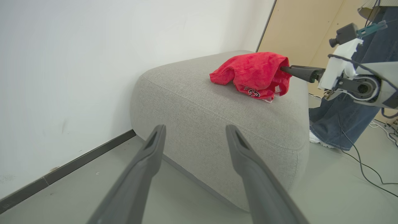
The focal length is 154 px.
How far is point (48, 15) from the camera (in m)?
0.30
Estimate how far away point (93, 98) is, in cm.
46.8
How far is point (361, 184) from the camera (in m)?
0.71
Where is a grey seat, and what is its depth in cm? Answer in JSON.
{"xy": [217, 118], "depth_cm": 37.3}
